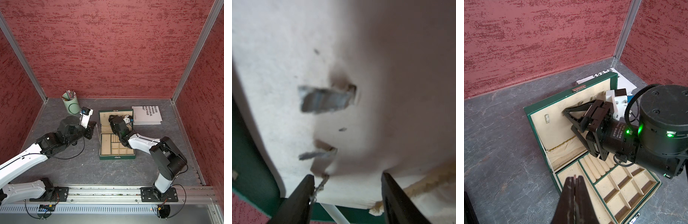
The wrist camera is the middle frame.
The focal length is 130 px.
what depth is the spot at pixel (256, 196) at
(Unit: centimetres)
Around 9.3 cm
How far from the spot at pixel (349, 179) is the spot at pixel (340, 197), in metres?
Around 0.050 m
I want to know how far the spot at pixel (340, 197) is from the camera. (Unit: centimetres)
Around 13.7 cm
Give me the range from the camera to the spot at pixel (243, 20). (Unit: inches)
Around 1.4 in
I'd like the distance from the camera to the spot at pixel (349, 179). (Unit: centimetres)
Around 10.2 cm
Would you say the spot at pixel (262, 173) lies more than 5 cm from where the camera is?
Yes
